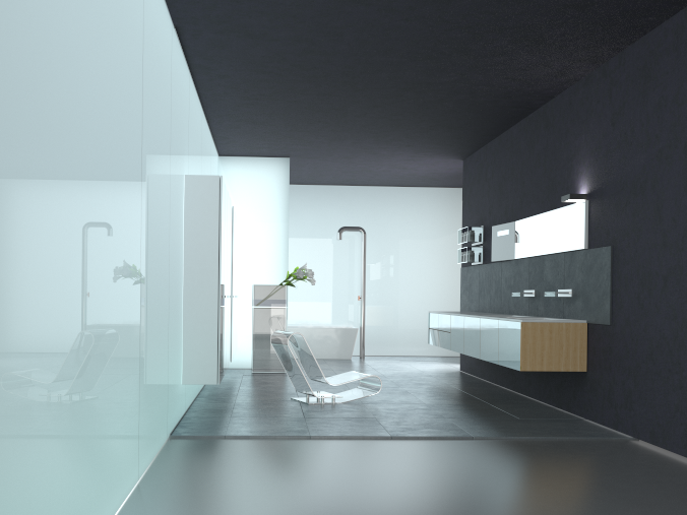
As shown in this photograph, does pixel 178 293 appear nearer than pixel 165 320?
No

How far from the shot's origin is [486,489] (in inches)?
245

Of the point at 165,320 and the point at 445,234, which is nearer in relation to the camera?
the point at 165,320

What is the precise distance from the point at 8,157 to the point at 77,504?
1888 mm

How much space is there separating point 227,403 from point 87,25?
22.8 ft

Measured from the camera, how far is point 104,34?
15.9 ft

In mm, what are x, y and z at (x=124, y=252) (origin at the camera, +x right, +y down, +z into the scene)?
(-1359, -31, 5563)

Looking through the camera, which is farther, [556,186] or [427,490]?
[556,186]

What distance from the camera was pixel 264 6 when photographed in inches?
308

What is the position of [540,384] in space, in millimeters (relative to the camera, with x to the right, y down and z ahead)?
(2506, 1623, 11494)

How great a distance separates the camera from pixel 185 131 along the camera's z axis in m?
9.62

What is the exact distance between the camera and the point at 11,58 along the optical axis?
3.10 meters

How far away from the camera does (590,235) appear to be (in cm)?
986

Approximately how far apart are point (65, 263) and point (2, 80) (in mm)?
1121

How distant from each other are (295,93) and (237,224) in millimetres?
3834

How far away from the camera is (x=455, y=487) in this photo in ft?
20.6

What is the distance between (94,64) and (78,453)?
76.3 inches

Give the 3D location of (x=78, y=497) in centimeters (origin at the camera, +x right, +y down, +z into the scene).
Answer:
(-126, 114, 421)

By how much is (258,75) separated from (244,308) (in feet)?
21.2

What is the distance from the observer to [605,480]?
659 cm

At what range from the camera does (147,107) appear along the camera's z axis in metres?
6.61

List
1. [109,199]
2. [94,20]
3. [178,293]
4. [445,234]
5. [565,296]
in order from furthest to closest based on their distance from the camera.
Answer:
[445,234] → [565,296] → [178,293] → [109,199] → [94,20]

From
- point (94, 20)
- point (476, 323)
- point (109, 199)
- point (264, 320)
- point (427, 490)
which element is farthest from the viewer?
point (264, 320)
